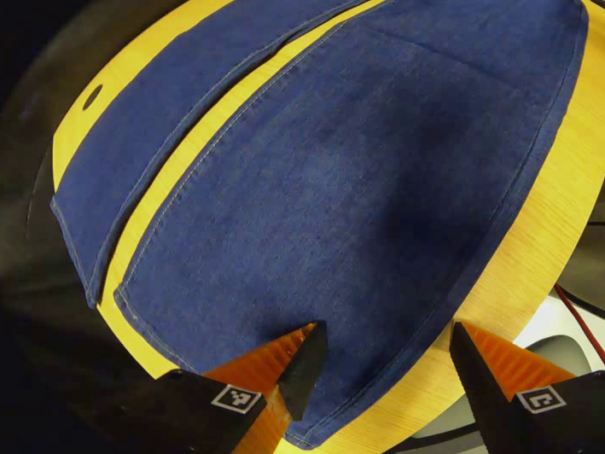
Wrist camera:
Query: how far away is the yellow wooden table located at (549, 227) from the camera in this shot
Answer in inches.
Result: approximately 4.0 inches
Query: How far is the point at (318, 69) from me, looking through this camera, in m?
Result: approximately 0.150 meters
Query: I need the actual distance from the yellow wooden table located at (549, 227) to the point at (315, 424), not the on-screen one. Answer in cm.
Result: approximately 19.6 centimeters
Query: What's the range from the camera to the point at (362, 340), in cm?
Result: approximately 12.6 centimeters
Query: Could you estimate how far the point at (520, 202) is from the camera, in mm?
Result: approximately 106 millimeters
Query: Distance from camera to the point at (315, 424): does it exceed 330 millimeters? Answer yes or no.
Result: no
